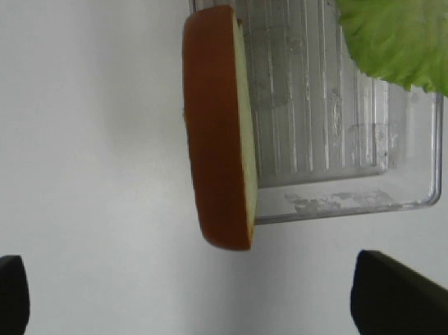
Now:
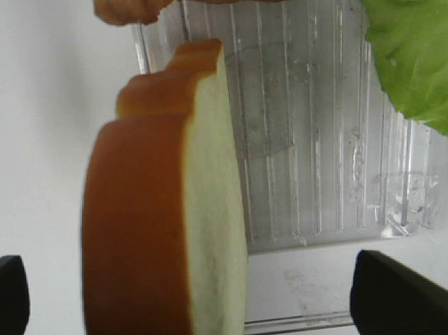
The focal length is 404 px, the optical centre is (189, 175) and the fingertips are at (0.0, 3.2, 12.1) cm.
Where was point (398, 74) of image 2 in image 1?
[361, 45]
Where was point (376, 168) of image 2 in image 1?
[351, 120]
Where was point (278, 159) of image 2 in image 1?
[280, 111]
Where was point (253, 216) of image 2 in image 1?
[261, 156]
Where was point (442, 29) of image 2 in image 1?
[387, 12]
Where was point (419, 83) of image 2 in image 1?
[375, 51]
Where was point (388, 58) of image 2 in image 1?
[354, 35]
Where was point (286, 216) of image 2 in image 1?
[286, 157]
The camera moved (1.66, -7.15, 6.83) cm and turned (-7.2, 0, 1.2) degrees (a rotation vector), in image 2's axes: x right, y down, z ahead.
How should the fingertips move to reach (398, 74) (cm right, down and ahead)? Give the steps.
Match in image 1: (361, 45)
Lens distortion: small
With the camera's turn undone = (361, 45) rotated by (7.2, 0, -1.2) degrees = (366, -18)
Shift in y = -18 - 74 = -92 px
Pixels from centre = -18 - 175 = -193 px
Depth = (focal length × move down - pixels from centre × move ahead) / shift = (404 × (-7.15) - (-193) × 6.83) / (-92) = (-2888.6 - (-1318.19)) / (-92) = -1570.41 / (-92) = 17.1 cm
Right of the camera ≈ 8.7 cm
Down from the camera ≈ -4.2 cm
Offset = (right, down, depth) - fingertips = (8.7, -4.2, 17.1) - (0.0, 3.2, 12.1) = (8.7, -7.4, 5.0) cm
If I closed now, would that point be between the fingertips? no
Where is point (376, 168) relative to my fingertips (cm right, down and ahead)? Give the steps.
Match in image 1: (351, 120)
Lens distortion: small
With the camera's turn undone = (351, 120) rotated by (7.2, 0, -1.2) degrees = (353, 64)
Shift in y = 64 - 168 = -104 px
Pixels from centre = 64 - 175 = -111 px
Depth = (focal length × move down - pixels from centre × move ahead) / shift = (404 × (-7.15) - (-111) × 6.83) / (-104) = (-2888.6 - (-758.13)) / (-104) = -2130.47 / (-104) = 20.5 cm
Right of the camera = (x - centre x) × depth / focal length = (376 - 189) × 20.5 / 404 = 9.5 cm
Down from the camera = (y - centre y) × depth / focal length = (168 - 175) × 20.5 / 404 = -0.4 cm
Offset = (right, down, depth) - fingertips = (9.5, -0.4, 20.5) - (0.0, 3.2, 12.1) = (9.5, -3.6, 8.4) cm
If I closed now, would that point be between the fingertips? no
